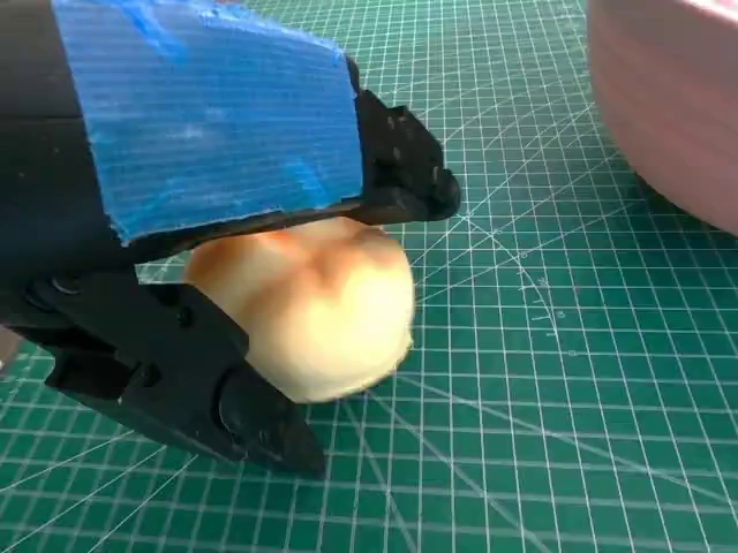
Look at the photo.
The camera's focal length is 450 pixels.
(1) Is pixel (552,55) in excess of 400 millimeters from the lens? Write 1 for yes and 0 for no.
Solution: 0
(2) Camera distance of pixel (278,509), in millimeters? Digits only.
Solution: 136
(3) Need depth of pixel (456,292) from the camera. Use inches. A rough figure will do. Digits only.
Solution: 7
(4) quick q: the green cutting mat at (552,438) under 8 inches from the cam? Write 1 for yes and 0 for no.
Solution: 1
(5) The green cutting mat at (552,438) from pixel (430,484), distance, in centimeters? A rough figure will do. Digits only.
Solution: 4
